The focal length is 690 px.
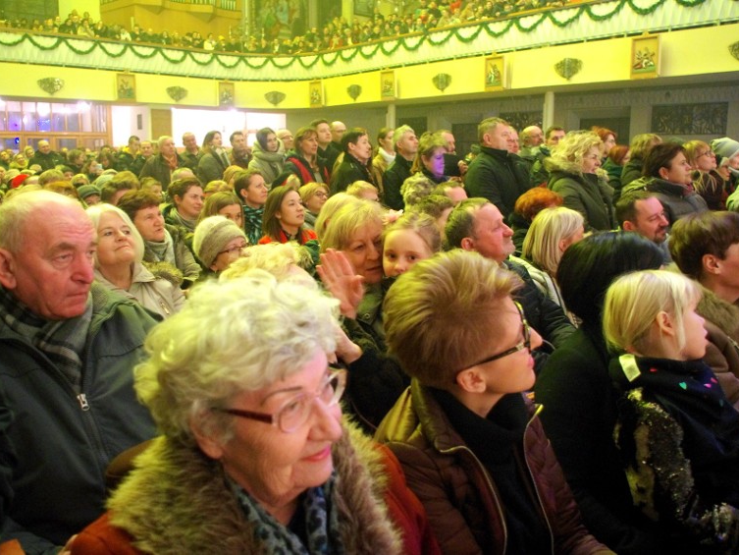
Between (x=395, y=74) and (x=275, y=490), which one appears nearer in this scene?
(x=275, y=490)

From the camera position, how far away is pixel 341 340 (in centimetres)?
241

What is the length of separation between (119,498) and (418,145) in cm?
582

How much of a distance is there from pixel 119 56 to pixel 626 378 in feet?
63.0

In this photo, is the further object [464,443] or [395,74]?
[395,74]

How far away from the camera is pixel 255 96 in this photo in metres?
20.7

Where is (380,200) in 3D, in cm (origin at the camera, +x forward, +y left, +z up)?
(775, -12, 85)

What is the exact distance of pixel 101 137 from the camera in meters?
21.1

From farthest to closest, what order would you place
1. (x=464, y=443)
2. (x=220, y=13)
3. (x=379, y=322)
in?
(x=220, y=13) > (x=379, y=322) > (x=464, y=443)

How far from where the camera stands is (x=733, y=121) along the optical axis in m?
13.6

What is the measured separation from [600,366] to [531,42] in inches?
545

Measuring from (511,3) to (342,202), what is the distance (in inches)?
484

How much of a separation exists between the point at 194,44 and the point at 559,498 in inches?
799

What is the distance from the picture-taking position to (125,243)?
331 centimetres

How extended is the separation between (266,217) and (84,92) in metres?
15.3

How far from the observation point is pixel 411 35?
692 inches

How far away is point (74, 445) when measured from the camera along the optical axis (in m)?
2.03

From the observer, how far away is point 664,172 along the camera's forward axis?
214 inches

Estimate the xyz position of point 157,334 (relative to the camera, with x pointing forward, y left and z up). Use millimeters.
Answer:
(1473, 454, -122)

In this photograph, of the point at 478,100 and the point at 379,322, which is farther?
the point at 478,100

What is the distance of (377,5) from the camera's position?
2506 cm

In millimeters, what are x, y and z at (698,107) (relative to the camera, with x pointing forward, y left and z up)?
(14098, -6601, 3410)

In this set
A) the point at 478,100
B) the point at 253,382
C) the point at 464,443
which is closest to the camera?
the point at 253,382
